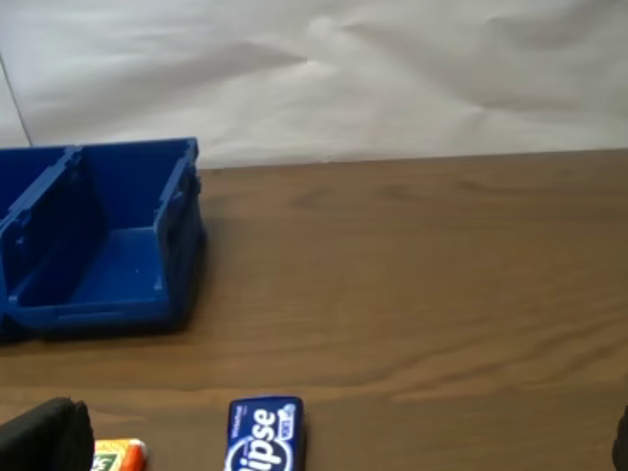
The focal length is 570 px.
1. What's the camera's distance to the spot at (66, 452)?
Looks like 9.4cm.
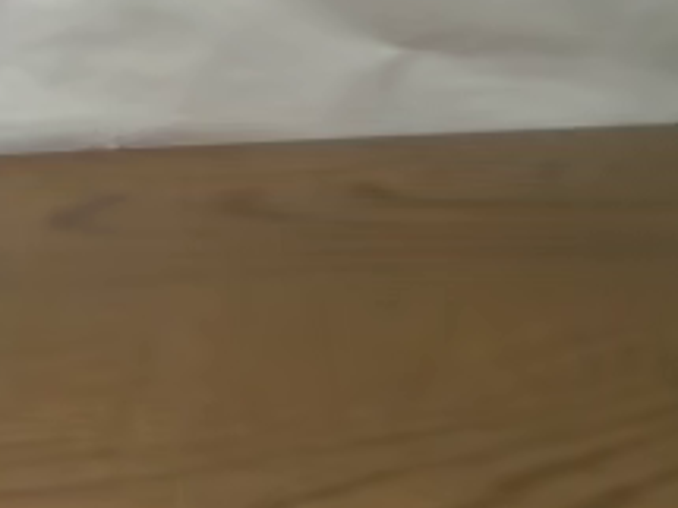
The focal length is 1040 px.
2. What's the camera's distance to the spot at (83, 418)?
Looks like 39.0cm.
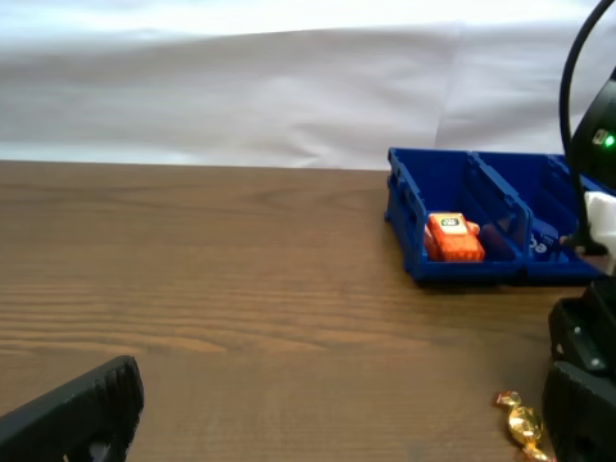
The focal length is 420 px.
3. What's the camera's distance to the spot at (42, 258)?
Looks like 41.6cm.
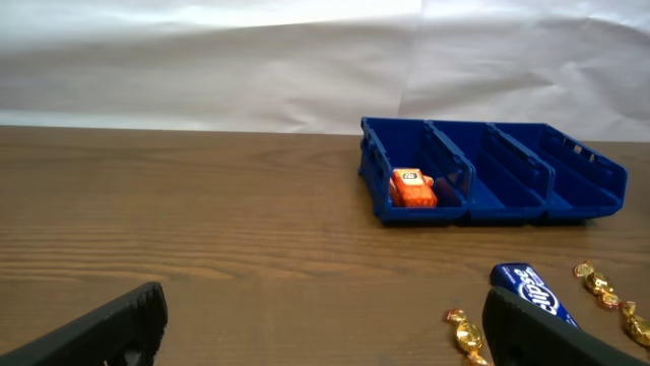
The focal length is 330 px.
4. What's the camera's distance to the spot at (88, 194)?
Looks like 41.6cm.
